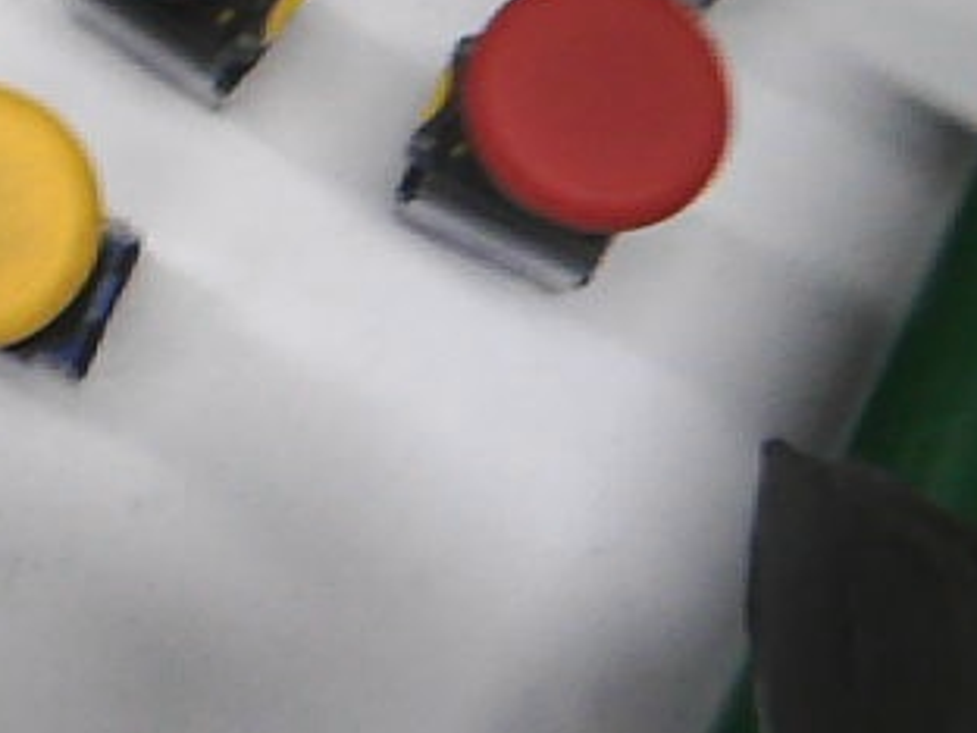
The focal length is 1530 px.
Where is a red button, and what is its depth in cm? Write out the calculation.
Position in the image: (593, 79)
Opposite edges: (480, 43), (718, 162)
Size in pixels = √((718 − 480)² + (162 − 43)²) = 266 px
Actual size ≈ 3.7 cm
Distance from the camera = focal length × actual size / size in pixels = 1530 × 3.7 / 266 = 21.3 cm
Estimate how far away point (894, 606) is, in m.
0.099
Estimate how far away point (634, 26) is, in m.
0.218
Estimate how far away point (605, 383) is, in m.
0.282
